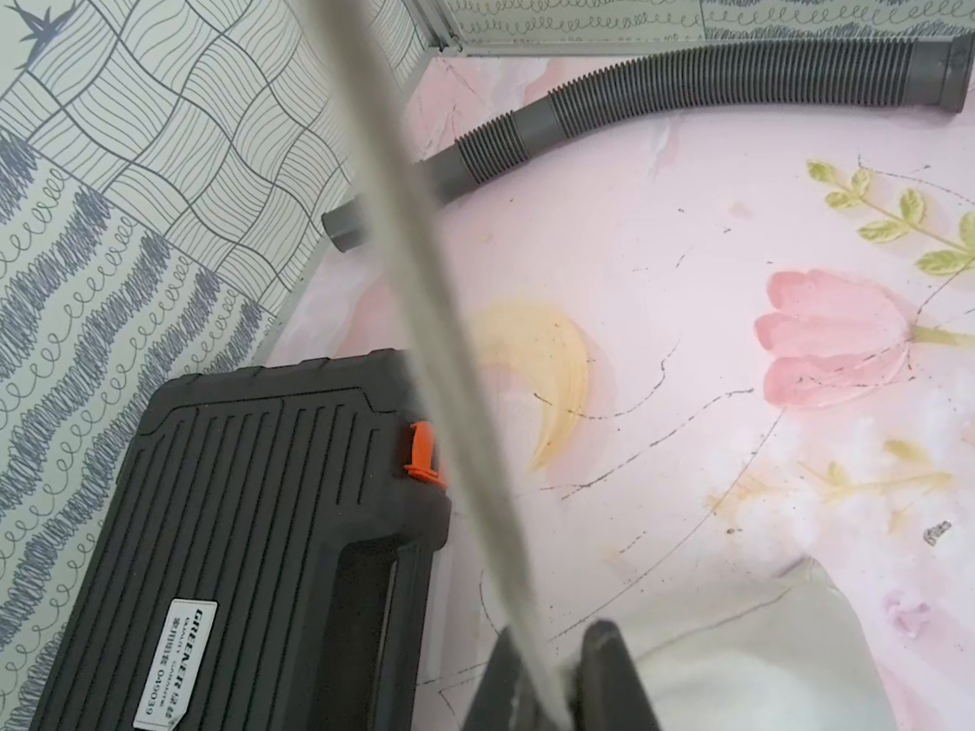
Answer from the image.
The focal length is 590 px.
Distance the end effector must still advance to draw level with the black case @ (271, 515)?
Approx. 9.5 inches
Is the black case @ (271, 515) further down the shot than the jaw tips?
No
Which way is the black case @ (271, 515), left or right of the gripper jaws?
Left
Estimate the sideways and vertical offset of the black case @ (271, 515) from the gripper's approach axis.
Left 7.8 inches and down 8.0 inches
